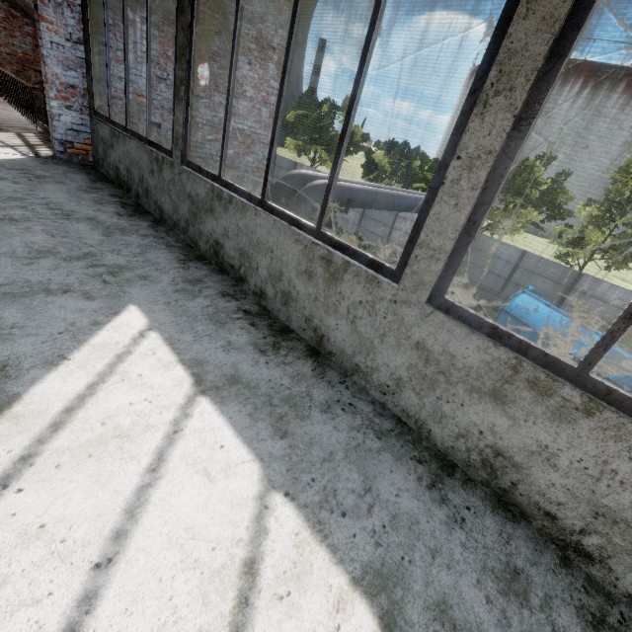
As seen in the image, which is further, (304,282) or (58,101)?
(58,101)

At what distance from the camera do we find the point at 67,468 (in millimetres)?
1360

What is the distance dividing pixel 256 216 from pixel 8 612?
8.58 ft

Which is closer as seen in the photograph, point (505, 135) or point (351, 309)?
point (505, 135)

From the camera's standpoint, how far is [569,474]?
60.9 inches

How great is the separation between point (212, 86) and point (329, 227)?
3.81 meters

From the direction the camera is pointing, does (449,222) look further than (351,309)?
No

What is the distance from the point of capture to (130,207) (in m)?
4.33

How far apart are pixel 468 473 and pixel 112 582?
182 centimetres

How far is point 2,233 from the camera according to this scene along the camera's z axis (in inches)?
113

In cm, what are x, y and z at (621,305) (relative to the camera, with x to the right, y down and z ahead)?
(1538, -52, 1591)

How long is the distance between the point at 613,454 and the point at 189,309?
275 centimetres

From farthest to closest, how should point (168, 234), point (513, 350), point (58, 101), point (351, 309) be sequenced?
point (58, 101), point (168, 234), point (351, 309), point (513, 350)

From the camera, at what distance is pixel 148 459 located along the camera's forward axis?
1.48 metres

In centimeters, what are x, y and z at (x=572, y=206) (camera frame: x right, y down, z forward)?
(5413, -2305, 6675)

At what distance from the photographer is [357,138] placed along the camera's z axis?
2914cm

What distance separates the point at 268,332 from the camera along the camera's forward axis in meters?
2.63

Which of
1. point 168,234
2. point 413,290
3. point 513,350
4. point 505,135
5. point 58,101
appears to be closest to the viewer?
point 505,135

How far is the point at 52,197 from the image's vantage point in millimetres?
3934

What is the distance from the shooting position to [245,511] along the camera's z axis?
1.40m

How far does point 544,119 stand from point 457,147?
86.4 meters

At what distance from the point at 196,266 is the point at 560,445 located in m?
3.26

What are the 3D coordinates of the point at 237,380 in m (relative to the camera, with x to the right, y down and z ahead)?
(-0.51, 0.42, 2.07)
